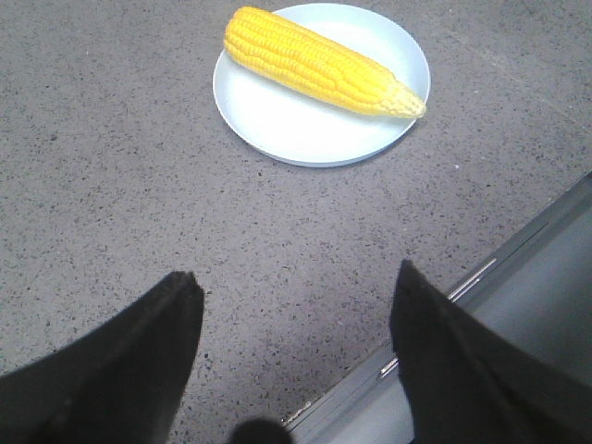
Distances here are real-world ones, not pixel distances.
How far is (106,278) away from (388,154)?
23.2 centimetres

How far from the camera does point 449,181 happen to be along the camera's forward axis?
351mm

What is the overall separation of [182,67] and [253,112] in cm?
9.5

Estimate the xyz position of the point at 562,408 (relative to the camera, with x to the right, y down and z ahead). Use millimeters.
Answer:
(38, 29, 64)

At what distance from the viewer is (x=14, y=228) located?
0.35 meters

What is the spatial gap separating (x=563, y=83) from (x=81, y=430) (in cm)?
44.2

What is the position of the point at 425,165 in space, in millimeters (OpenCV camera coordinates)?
(101, -29, 360)

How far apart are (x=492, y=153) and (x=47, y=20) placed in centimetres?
45.1

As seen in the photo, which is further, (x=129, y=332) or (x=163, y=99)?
(x=163, y=99)

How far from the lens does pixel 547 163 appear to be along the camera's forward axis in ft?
1.17

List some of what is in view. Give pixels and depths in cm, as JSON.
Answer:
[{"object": "plate", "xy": [277, 121], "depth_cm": 38.3}]

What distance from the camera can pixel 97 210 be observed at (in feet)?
1.15

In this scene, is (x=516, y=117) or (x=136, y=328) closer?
(x=136, y=328)

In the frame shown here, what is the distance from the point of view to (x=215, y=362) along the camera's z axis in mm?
291

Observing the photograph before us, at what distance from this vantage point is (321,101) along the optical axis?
393 millimetres

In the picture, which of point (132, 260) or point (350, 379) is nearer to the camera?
point (350, 379)

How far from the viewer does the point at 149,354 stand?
88 mm

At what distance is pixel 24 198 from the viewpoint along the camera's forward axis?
36.0 cm
